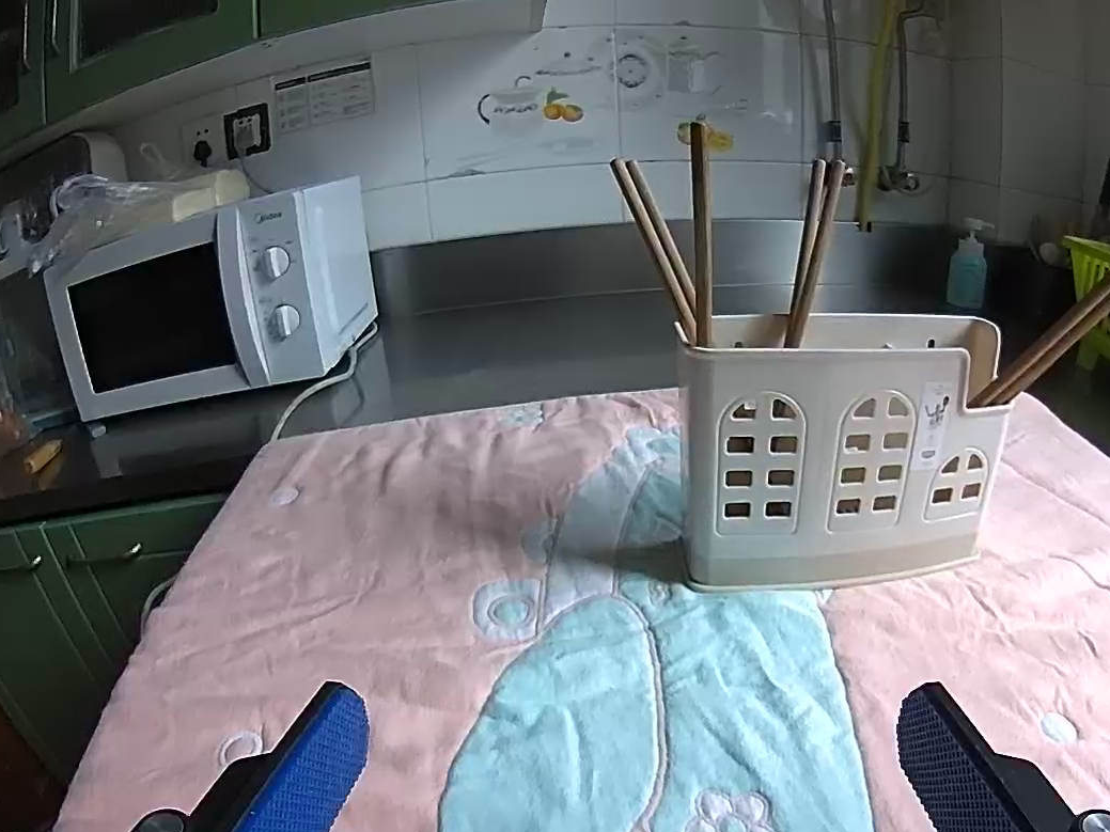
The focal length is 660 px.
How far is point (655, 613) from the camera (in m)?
0.36
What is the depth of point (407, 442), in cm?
56.3
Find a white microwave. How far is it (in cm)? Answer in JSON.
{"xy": [255, 292], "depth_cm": 67.7}
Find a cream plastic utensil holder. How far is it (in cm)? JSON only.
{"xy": [838, 460], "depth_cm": 33.1}
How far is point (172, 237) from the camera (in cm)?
62.5
